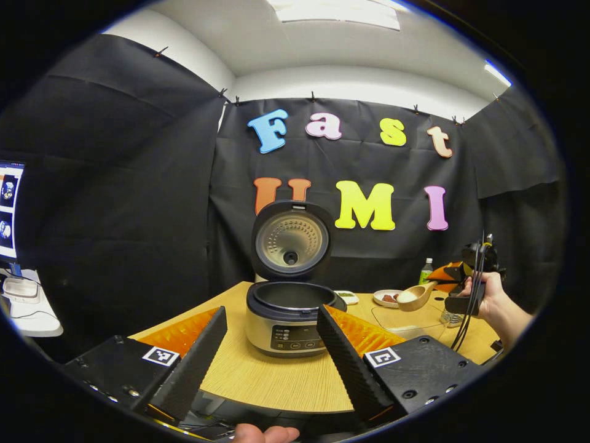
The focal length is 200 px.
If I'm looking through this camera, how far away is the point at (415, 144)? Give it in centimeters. 95.3
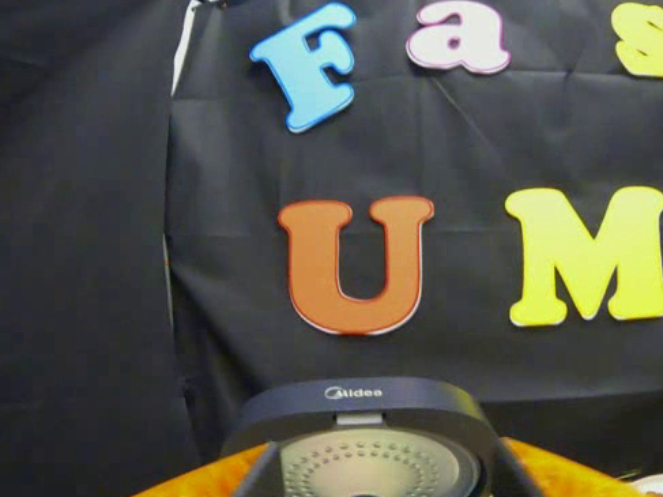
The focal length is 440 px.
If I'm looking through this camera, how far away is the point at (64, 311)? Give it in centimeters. 69.5
